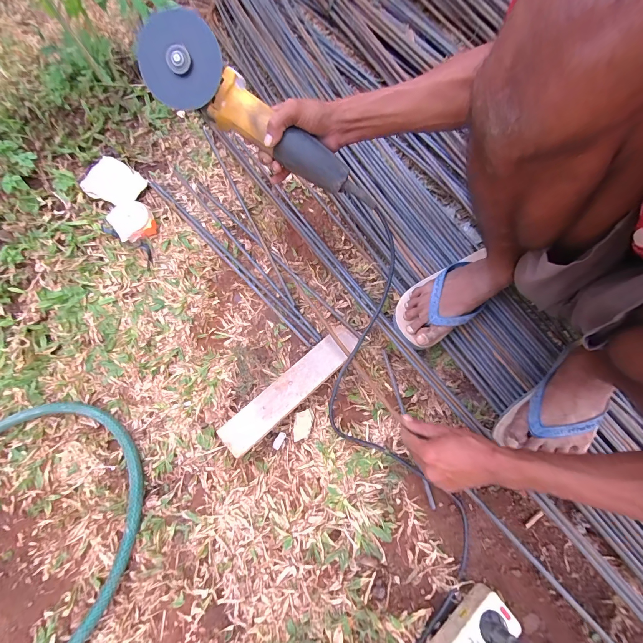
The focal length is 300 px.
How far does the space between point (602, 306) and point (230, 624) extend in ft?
2.16

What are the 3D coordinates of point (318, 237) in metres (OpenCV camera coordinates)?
(-0.006, -0.174, 0.617)

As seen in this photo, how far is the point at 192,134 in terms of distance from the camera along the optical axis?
2.318 ft

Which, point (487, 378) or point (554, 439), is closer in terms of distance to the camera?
point (554, 439)

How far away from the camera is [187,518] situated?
19.75 inches

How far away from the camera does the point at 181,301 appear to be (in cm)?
59.4

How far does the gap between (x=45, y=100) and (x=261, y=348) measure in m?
0.83

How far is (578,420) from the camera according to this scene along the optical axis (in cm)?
44.0

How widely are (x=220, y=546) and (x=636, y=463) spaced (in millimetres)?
570

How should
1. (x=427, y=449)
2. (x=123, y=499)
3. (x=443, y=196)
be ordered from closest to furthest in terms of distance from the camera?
(x=427, y=449)
(x=123, y=499)
(x=443, y=196)

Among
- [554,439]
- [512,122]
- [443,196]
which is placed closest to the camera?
[512,122]

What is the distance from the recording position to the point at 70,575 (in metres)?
0.48

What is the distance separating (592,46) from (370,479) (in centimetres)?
51.8

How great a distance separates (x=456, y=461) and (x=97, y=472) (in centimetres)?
59.8

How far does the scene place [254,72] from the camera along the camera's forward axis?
0.86m

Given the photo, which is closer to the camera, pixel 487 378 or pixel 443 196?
pixel 487 378

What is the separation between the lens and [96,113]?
2.346 ft

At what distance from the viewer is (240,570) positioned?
0.47 meters

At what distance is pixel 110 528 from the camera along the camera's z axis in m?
0.50

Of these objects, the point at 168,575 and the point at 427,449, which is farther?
the point at 168,575

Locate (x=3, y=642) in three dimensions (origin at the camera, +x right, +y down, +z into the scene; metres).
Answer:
(-0.486, 0.490, 0.453)

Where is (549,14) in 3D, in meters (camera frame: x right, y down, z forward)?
(0.107, -0.144, 0.139)

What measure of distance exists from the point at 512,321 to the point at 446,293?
14.4 cm
